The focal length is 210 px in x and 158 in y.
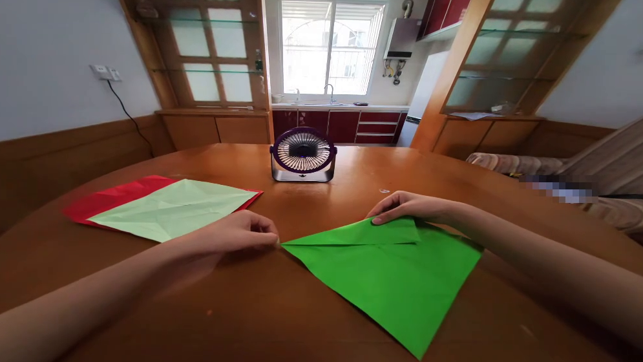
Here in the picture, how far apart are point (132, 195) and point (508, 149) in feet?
8.146

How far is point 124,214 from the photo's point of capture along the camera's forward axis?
35.2 centimetres

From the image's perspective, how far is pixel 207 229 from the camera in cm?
22.4

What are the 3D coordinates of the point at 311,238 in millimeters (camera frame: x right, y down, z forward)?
(-15, 118, 311)

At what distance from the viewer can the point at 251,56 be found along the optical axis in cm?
155.0

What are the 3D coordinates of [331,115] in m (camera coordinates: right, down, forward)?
(0.127, -1.216, 2.941)

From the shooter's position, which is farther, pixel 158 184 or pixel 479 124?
pixel 479 124

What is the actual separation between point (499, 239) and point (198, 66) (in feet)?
7.371

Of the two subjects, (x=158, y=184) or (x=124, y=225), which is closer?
(x=124, y=225)

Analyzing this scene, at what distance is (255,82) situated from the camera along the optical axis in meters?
1.692

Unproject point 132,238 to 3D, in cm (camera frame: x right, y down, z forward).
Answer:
(-29.8, 12.1, 29.7)

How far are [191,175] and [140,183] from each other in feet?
0.380

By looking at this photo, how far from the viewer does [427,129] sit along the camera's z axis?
1967 mm

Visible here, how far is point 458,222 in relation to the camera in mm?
310

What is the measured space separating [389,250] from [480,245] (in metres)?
0.127

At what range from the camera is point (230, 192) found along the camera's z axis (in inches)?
18.02

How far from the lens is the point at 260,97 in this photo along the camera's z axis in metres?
1.755

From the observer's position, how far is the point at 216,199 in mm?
425

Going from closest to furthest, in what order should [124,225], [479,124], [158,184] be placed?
[124,225]
[158,184]
[479,124]

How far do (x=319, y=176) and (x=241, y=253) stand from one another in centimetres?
31.9

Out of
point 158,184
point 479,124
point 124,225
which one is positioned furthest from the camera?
point 479,124

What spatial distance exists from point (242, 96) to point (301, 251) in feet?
6.958
